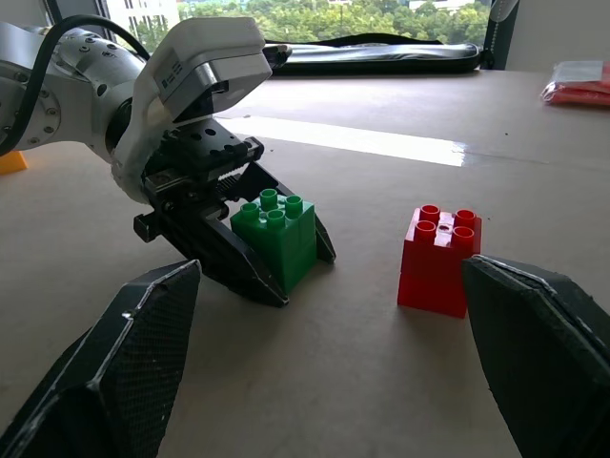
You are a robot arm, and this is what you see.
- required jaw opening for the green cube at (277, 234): 3.7 cm.
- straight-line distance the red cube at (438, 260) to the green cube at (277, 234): 7.3 cm.
